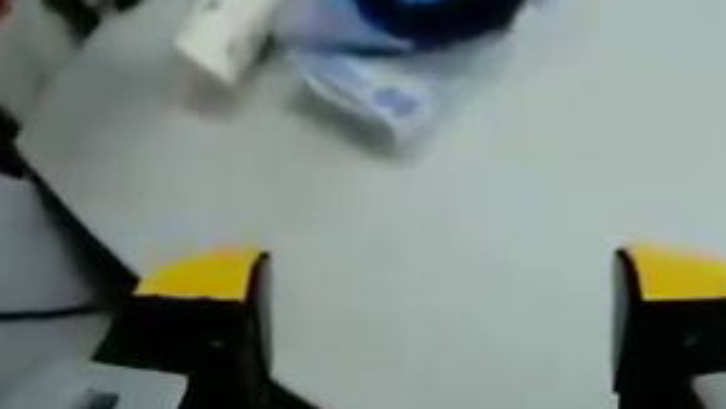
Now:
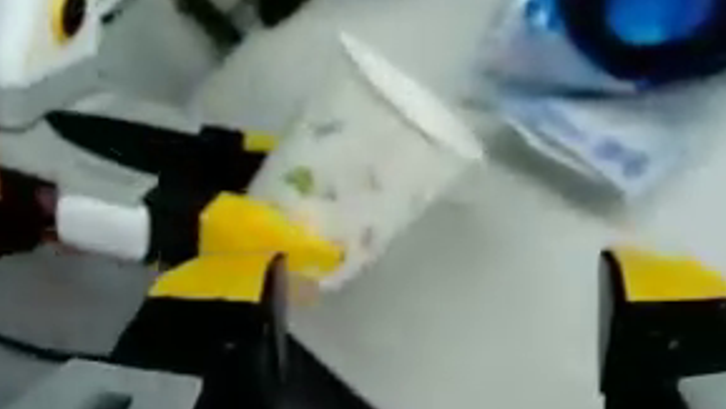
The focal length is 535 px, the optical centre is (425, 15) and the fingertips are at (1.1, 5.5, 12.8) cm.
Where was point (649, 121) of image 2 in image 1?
[421, 75]
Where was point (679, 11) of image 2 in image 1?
out of view
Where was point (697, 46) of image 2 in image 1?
[467, 10]
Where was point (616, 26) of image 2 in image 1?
out of view
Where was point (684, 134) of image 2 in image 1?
[451, 86]
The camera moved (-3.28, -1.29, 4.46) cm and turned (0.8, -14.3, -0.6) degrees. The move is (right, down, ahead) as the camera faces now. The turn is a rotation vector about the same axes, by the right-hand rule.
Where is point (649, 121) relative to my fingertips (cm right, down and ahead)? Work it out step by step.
In image 1: (421, 75)
Lens distortion: too large to triangulate
Depth ~ 21.5 cm
Right of the camera ~ 9.7 cm
Down from the camera ~ 4.6 cm
From the fingertips = (right, down, depth) - fingertips = (9.7, 4.6, 21.5) - (1.1, 5.5, 12.8) = (8.6, -0.9, 8.7) cm
Between the fingers? no
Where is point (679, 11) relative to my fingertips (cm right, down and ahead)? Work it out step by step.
In image 1: out of view, so can't triangulate
Depth ~ 24.2 cm
Right of the camera ~ 12.5 cm
Down from the camera ~ -0.2 cm
From the fingertips = (right, down, depth) - fingertips = (12.5, -0.2, 24.2) - (1.1, 5.5, 12.8) = (11.4, -5.7, 11.4) cm
Between the fingers? no
